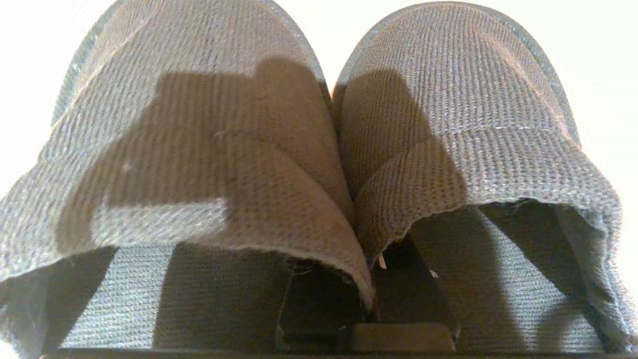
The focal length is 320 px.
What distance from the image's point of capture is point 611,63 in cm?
22.0

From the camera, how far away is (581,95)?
22.1cm

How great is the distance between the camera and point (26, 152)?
0.21 m

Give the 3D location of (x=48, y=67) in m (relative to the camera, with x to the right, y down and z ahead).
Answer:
(-0.178, -0.074, 0.209)

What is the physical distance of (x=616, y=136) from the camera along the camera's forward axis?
0.22 metres

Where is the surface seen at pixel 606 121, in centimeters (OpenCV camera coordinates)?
(19.8, -4.1, 22.1)

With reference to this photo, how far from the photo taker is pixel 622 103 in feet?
0.72

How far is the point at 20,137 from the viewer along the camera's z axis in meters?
0.21

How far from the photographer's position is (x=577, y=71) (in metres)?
0.22

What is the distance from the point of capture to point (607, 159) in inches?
8.74

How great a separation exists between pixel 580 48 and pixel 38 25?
36.3 centimetres

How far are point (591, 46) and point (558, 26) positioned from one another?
0.03m

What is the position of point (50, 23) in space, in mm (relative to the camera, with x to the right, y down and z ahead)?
(-176, -102, 208)

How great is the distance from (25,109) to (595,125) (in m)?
0.39

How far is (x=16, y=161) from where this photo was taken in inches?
8.29
